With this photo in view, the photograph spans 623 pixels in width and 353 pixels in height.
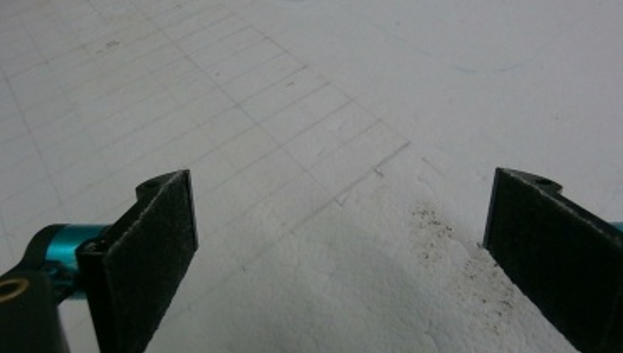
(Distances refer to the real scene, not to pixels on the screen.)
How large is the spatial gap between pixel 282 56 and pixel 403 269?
5.63 inches

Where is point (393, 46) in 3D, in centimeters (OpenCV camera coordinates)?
(4.9, -7.8, 21.9)

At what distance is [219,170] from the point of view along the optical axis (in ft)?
0.550

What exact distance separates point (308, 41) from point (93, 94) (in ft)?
0.426

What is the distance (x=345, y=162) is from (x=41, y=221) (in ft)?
0.447

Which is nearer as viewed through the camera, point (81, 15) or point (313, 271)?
point (313, 271)

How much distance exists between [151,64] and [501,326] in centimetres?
22.1

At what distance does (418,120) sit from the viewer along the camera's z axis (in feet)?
0.597

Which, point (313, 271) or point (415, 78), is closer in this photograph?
point (313, 271)

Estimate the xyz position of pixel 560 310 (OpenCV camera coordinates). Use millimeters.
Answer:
(52, 28, 78)

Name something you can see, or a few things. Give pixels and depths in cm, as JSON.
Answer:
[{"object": "mat", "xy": [282, 100], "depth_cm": 19.5}]

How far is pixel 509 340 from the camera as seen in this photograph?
121mm

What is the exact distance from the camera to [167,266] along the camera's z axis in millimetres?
83

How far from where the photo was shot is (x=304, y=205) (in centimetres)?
15.5

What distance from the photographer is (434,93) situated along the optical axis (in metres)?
0.193

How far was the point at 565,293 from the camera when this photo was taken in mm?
76

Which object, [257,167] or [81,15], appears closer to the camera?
[257,167]

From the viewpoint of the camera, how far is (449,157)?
168mm
